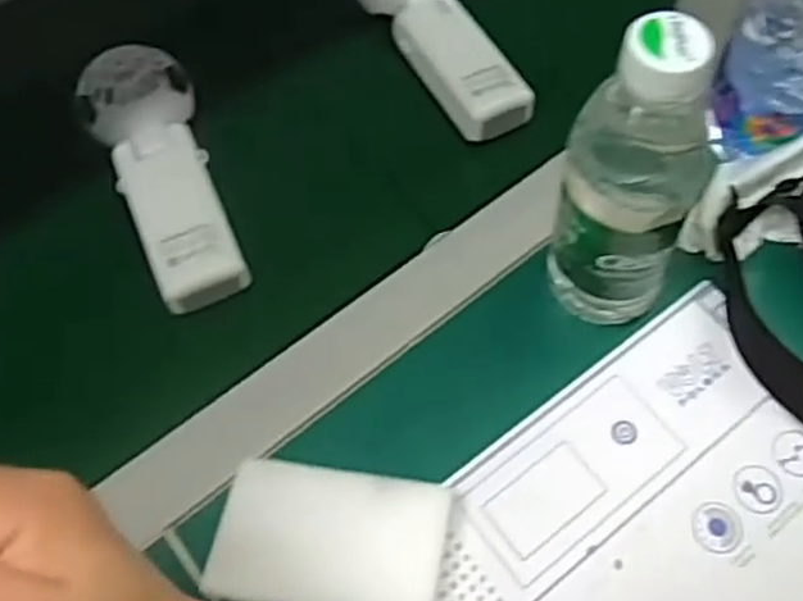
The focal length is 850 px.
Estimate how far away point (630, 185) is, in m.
0.36
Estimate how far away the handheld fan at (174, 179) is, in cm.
47.9
